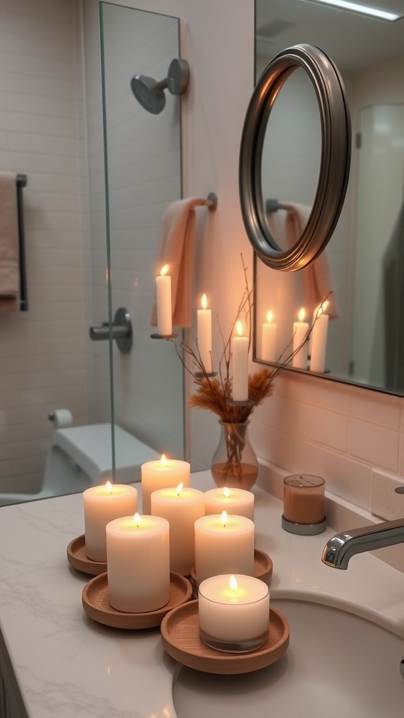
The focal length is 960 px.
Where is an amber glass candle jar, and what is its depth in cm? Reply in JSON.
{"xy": [304, 504], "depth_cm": 136.3}
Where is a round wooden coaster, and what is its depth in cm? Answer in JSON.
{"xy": [217, 660], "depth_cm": 105.6}
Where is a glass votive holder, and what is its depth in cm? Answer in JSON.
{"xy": [233, 613], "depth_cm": 107.4}
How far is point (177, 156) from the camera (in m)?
1.788
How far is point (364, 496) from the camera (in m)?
1.352
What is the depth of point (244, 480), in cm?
146.6
